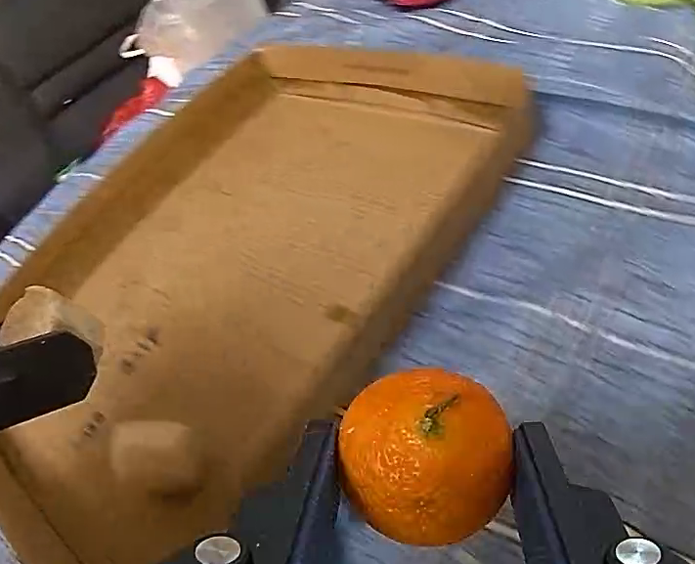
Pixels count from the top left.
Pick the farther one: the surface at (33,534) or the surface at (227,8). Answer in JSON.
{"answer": "surface at (227,8)"}

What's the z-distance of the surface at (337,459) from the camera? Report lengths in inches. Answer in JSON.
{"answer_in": 4.4}

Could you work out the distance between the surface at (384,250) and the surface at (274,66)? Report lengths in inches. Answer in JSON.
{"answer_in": 7.3}

